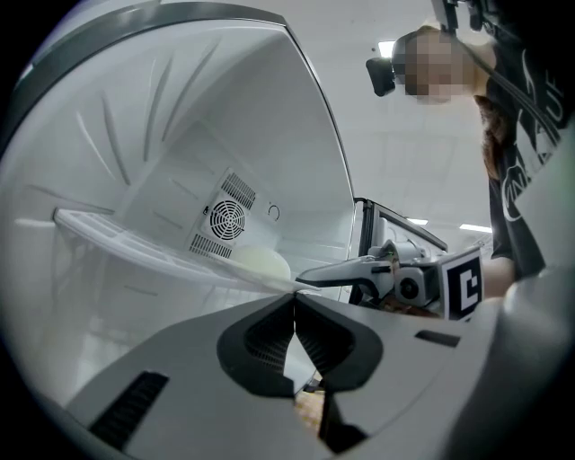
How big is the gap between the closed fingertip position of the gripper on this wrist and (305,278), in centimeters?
4.6

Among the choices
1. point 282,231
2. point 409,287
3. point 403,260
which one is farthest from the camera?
point 282,231

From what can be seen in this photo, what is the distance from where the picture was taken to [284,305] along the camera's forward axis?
9.1 cm

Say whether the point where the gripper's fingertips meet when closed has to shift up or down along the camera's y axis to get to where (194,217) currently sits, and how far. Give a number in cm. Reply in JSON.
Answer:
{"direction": "up", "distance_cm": 7.4}

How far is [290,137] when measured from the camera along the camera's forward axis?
0.655 feet

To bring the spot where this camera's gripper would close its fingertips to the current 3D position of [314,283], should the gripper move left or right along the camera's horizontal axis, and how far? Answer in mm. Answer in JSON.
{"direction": "right", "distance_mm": 21}

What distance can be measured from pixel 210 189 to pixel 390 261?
0.302 metres

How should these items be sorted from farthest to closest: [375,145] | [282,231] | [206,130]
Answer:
[375,145] > [282,231] > [206,130]

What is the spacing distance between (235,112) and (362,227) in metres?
0.344

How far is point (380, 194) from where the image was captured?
2.661 m

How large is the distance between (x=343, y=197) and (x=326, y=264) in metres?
0.163

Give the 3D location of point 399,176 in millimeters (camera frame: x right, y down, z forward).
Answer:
(2124, -1029, 2097)

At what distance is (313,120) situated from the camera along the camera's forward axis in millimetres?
165

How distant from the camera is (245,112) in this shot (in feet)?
0.550

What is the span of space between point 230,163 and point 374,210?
348 millimetres

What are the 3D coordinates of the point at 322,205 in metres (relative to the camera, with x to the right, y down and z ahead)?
(0.087, -0.064, 0.348)

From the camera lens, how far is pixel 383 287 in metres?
0.127

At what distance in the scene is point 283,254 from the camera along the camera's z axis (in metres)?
0.366

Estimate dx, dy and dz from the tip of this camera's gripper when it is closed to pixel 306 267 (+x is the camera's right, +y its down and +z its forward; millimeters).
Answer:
(35, 37, 209)

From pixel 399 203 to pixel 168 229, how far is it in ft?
12.360

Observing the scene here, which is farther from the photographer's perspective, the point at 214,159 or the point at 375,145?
the point at 375,145

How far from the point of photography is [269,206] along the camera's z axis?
0.361 meters

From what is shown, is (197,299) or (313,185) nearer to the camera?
(197,299)

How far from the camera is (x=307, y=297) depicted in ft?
0.319

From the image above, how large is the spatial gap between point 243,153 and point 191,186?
0.121m

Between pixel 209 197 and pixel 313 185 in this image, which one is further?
pixel 313 185

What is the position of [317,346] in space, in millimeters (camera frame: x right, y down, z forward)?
(20, 82, 77)
